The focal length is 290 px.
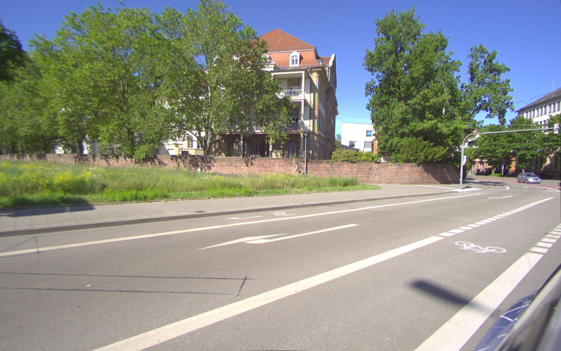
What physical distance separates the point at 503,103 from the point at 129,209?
3536 centimetres

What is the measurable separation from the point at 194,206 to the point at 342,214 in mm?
5369

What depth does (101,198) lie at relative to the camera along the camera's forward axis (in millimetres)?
10428

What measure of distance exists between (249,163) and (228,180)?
15.8 meters

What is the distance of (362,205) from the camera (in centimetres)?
1315

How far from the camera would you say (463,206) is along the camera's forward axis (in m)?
13.1

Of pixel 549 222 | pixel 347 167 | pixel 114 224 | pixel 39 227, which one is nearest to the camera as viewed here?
pixel 39 227

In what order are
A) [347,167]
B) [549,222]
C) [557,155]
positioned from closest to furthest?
[549,222], [347,167], [557,155]

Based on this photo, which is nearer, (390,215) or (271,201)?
(390,215)

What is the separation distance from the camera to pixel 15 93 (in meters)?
32.3

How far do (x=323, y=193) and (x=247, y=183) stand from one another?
444 centimetres

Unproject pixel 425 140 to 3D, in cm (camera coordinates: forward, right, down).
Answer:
(3098, 1587, -324)

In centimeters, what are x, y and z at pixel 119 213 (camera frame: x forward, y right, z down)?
(879, -476, 119)

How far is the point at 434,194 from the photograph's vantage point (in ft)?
66.3

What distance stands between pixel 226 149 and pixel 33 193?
117 feet

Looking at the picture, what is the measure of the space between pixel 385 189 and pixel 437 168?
1648 centimetres

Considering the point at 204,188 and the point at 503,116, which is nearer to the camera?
the point at 204,188

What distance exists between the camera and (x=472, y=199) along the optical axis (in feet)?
54.2

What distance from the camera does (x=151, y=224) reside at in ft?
26.0

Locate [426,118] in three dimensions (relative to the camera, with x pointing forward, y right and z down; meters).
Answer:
(33.09, 17.05, -5.92)

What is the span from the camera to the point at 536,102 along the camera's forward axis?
78.8 m

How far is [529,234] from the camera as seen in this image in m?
7.23

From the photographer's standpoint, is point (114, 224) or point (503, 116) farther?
point (503, 116)
